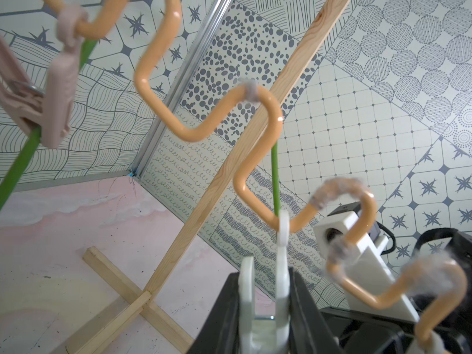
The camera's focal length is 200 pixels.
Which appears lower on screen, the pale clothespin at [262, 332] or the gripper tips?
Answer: the pale clothespin at [262, 332]
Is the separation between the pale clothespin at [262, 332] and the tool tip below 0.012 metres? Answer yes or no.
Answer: no
